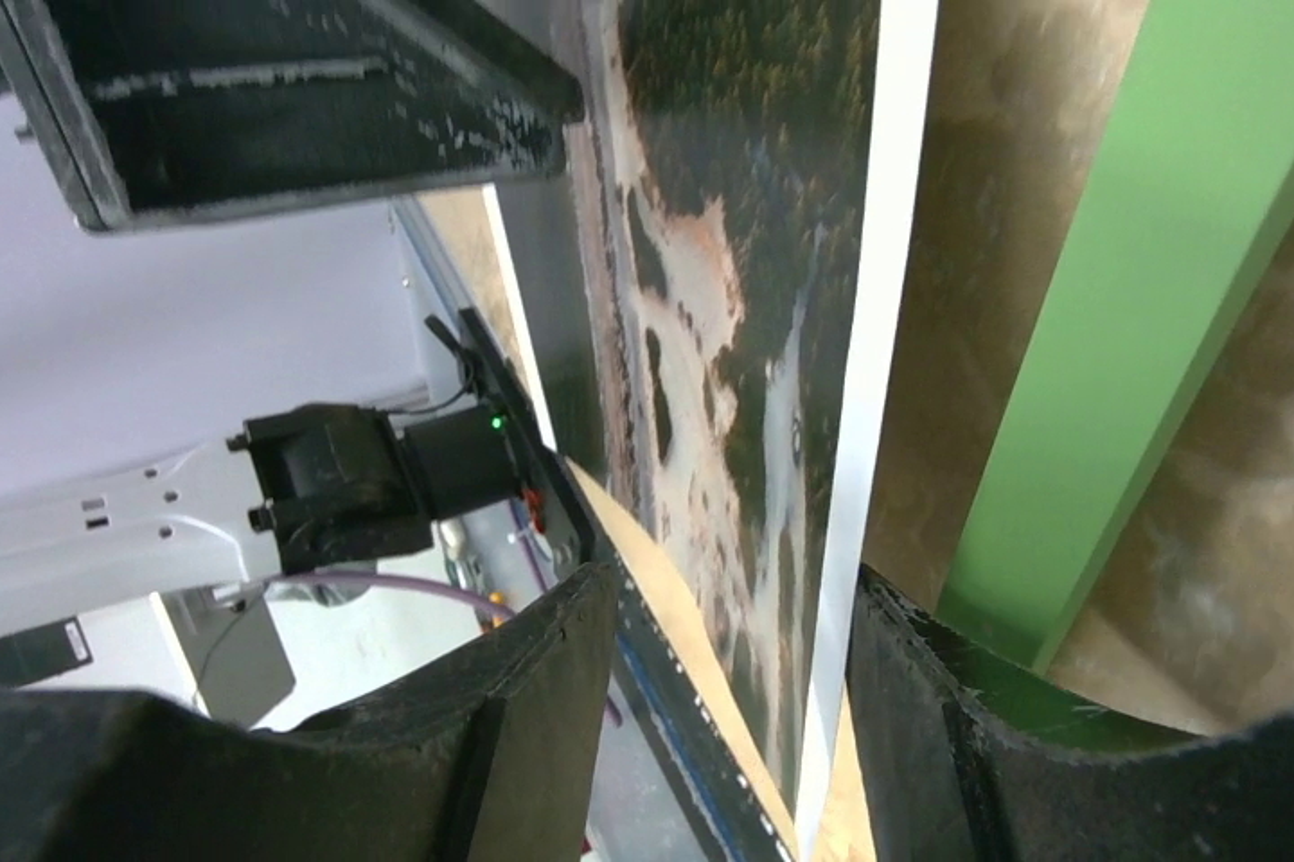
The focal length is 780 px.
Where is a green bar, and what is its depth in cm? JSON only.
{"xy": [1249, 70], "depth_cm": 7.5}
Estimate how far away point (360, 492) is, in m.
0.409
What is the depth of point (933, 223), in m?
0.142
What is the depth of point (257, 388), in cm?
69.8
